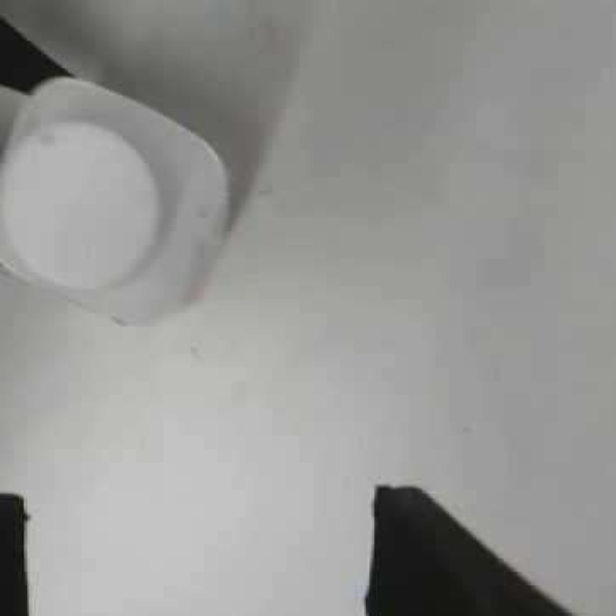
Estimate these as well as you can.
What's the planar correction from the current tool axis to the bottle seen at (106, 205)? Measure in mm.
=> To center the bottle seen at (106, 205) on the tool axis, the gripper moves 20 mm to the left and 29 mm up.
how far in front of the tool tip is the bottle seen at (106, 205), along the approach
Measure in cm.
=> 9.5 cm from the fingertips.
